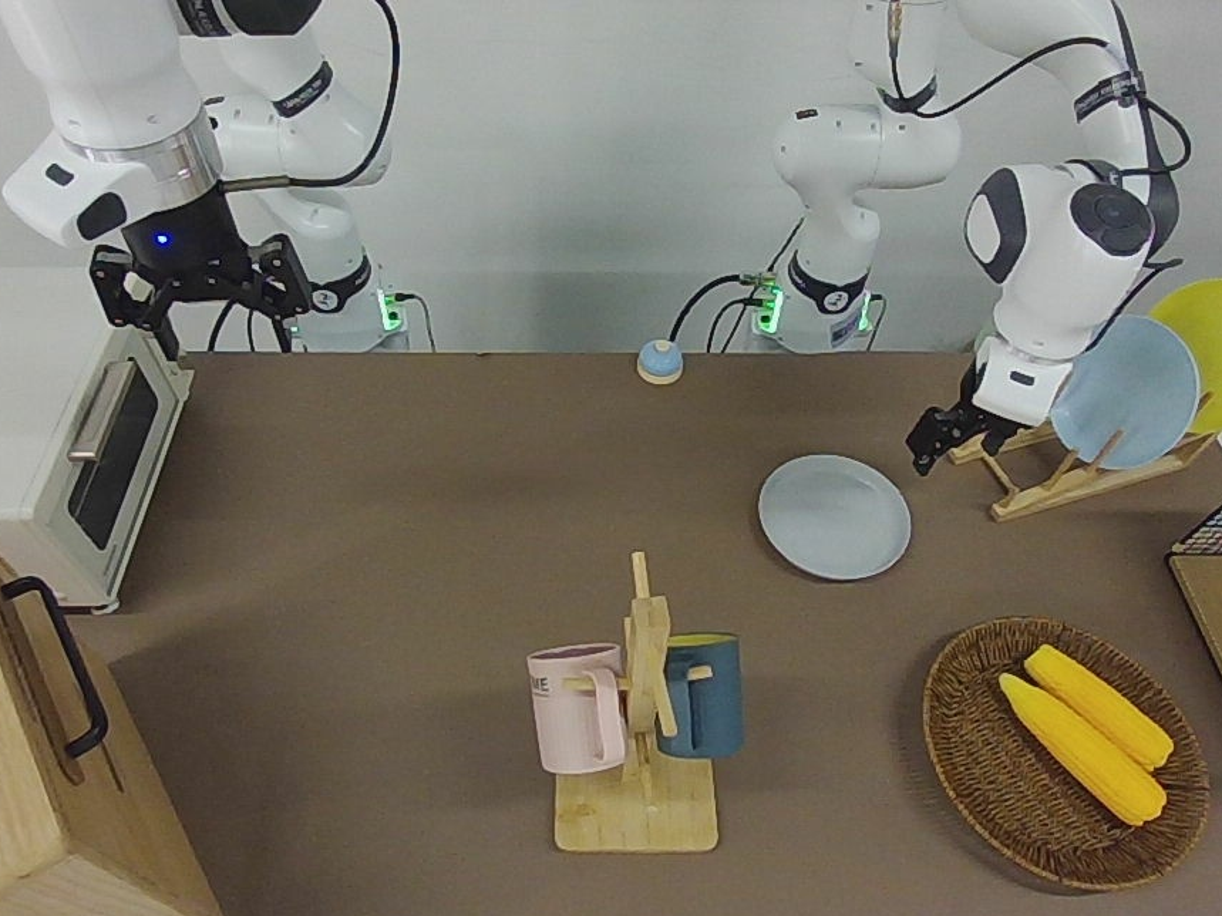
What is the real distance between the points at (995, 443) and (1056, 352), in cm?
21.2
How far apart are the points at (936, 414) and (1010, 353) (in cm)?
11.0
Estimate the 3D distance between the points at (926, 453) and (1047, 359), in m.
0.167
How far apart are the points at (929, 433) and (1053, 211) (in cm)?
25.1
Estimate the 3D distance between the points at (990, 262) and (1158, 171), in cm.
16.8
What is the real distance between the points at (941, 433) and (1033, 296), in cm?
18.1
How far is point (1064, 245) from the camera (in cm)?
72.4
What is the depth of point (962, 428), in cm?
92.5
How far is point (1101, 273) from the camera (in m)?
0.719
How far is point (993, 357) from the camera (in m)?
0.819
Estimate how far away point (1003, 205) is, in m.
0.785
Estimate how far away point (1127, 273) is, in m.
0.723
